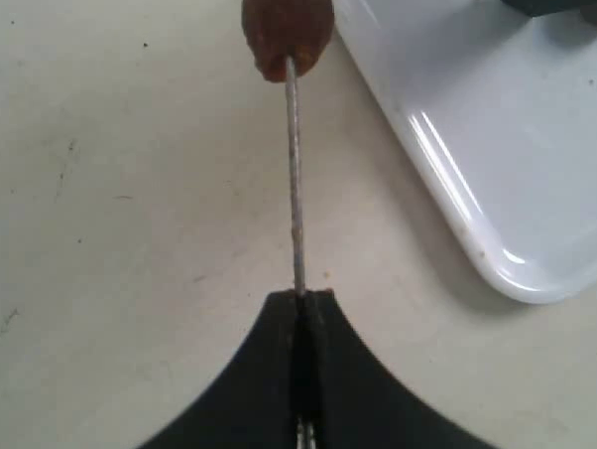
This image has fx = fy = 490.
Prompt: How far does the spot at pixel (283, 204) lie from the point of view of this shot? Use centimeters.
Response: 20.8 centimeters

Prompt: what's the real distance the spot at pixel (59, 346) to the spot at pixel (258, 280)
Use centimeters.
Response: 8.2 centimeters

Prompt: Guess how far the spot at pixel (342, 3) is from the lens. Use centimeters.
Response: 20.5 centimeters

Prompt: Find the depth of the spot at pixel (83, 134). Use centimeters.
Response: 20.0 centimeters

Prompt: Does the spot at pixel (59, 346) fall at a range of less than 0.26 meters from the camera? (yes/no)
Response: yes

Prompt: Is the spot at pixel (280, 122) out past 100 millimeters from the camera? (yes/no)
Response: yes

